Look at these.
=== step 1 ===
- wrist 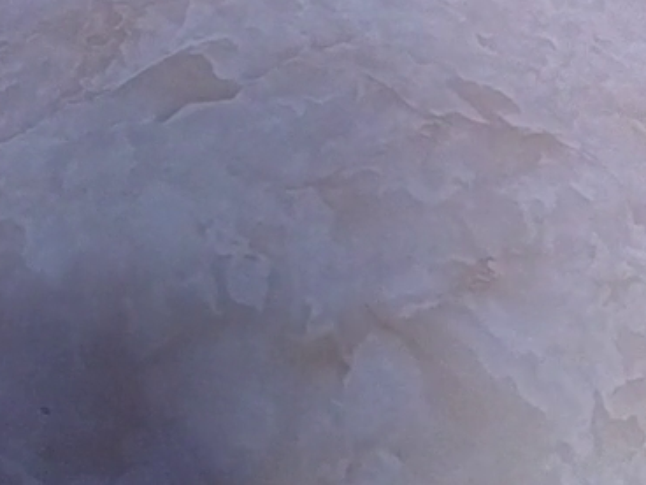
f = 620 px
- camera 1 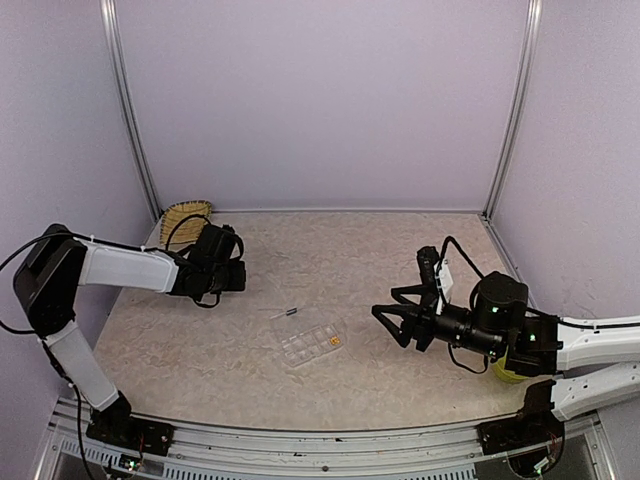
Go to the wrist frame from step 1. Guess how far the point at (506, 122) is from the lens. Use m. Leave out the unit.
0.222
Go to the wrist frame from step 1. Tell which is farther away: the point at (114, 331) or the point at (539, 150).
point at (539, 150)
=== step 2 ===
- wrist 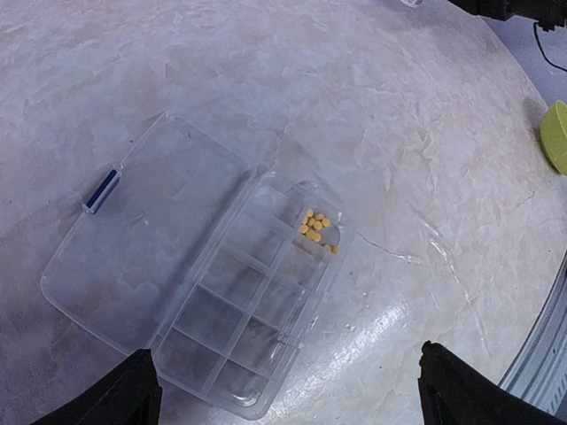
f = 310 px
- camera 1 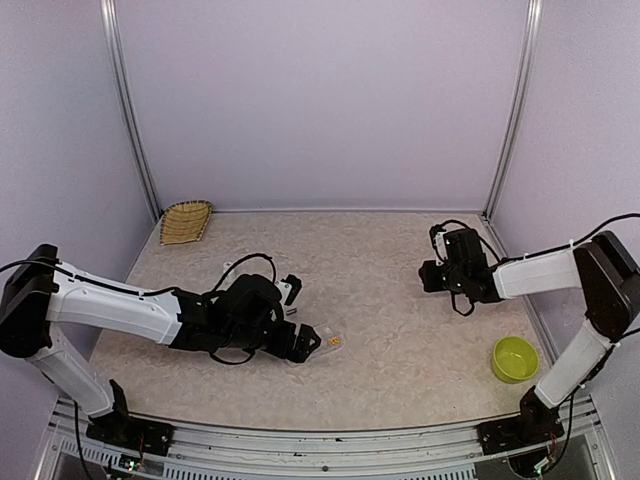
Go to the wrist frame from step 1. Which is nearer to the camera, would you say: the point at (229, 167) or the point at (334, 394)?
point at (334, 394)
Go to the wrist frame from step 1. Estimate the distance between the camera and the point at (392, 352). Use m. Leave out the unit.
0.180
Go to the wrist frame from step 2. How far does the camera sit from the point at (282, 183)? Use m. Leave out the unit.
0.195
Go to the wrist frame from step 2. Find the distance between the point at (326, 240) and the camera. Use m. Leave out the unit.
0.193
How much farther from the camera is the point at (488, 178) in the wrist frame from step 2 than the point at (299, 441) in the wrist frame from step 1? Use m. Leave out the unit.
0.094
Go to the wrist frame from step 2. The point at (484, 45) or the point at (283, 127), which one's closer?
point at (283, 127)
